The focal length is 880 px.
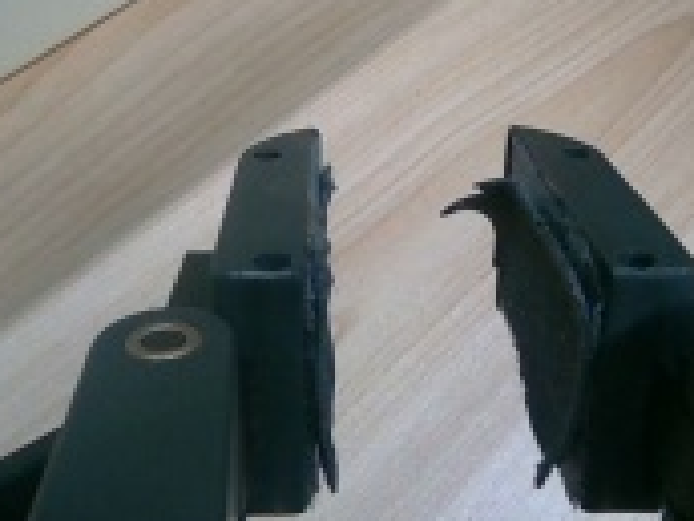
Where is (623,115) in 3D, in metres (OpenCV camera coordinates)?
(0.073, -0.038, 0.229)

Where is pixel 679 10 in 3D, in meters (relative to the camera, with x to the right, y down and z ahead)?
(0.096, -0.072, 0.249)

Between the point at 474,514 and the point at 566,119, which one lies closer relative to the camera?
the point at 474,514

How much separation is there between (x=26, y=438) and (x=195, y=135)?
7.3cm

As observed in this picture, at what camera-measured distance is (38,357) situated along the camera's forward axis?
16.9 cm

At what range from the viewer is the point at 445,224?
203 millimetres

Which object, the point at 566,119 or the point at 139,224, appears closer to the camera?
the point at 139,224

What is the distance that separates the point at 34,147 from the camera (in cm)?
18.3

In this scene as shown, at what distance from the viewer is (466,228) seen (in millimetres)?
204

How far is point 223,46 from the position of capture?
0.204 m

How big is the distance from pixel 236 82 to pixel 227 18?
0.018 m

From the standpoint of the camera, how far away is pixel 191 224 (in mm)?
186

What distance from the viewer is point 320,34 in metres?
0.212

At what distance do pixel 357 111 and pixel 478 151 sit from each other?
0.031 meters

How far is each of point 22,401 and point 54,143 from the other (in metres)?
0.055

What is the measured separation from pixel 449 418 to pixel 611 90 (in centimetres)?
10.2

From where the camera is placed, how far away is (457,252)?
0.201m

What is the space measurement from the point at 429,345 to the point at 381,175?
0.041m

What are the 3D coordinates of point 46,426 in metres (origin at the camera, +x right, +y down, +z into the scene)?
(-0.056, 0.031, 0.165)

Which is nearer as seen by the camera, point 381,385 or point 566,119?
point 381,385

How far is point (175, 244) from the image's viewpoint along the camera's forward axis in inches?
7.23
